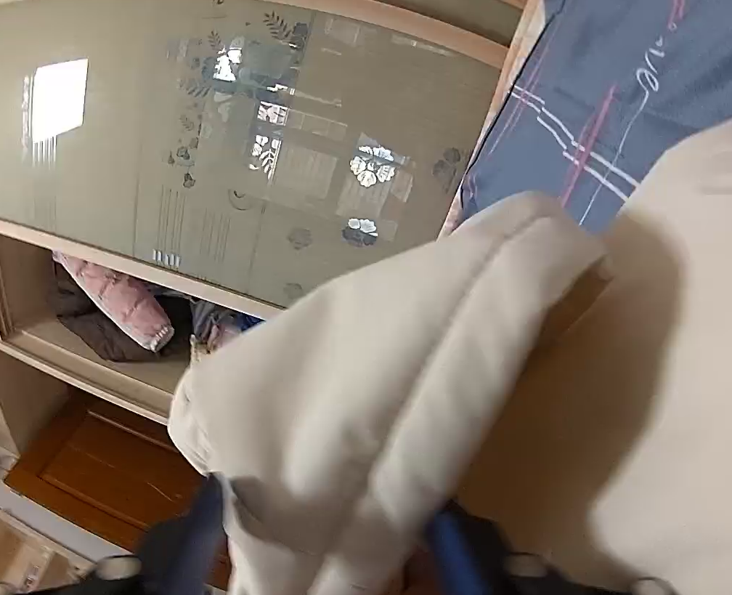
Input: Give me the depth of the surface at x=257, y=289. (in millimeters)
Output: About 1126 mm.
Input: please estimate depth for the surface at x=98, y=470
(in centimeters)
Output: Its depth is about 187.1 cm.
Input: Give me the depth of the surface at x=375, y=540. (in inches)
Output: Somewhere near 3.9 in.
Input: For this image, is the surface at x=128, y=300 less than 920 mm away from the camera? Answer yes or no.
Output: No
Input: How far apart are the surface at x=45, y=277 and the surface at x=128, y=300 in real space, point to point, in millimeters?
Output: Close to 700 mm.
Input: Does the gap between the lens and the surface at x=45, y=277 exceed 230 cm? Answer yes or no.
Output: No
